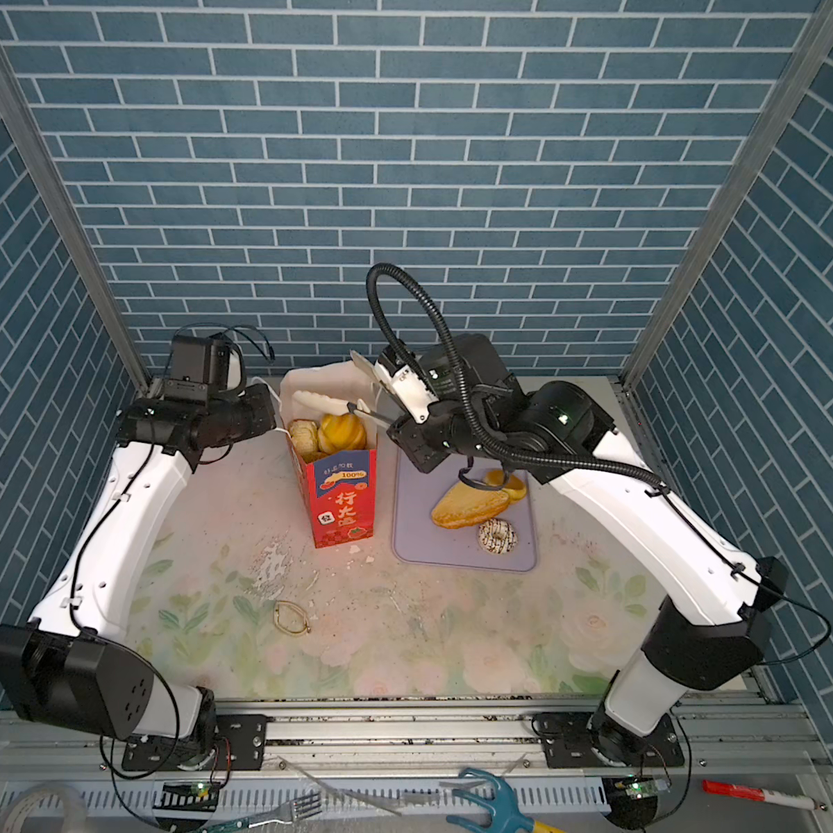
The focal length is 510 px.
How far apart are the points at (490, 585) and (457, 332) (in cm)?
56.7
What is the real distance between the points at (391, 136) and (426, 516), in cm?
68.0
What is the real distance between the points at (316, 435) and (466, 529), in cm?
33.6
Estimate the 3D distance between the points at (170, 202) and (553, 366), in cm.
93.1
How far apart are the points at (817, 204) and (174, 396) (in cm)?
95.4
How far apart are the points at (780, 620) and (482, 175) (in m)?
0.895
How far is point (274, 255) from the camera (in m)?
1.029
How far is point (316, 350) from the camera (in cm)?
123.4
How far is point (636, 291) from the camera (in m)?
1.087
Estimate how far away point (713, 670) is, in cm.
44.1
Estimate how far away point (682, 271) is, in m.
1.044
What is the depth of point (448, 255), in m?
1.027
